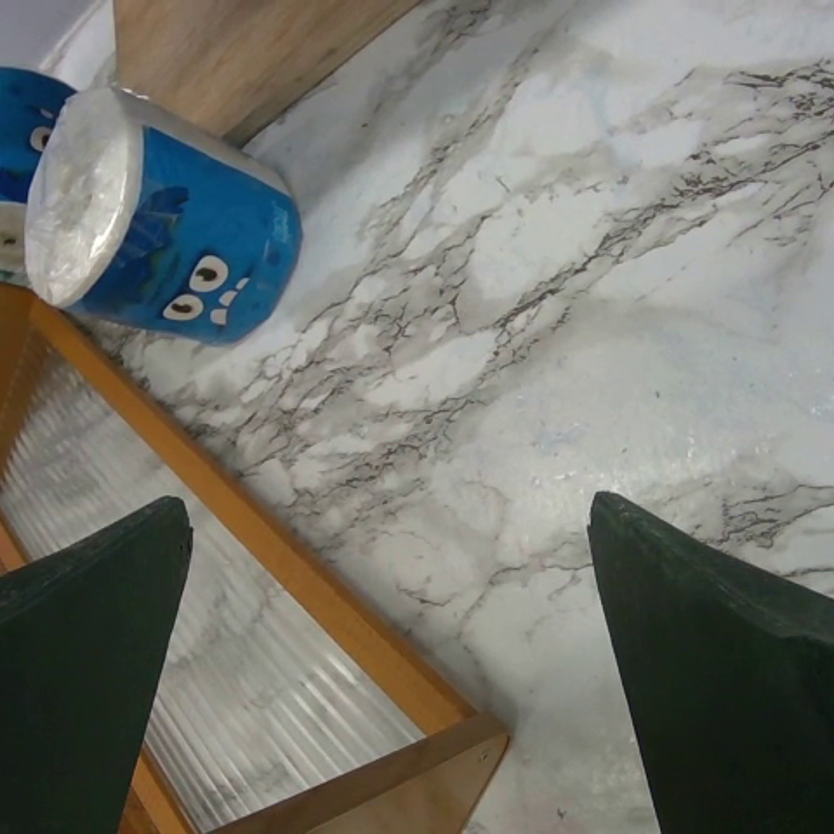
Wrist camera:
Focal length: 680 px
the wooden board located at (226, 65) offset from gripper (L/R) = left by 0.11 m
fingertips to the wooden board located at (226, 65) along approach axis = 0.36 m
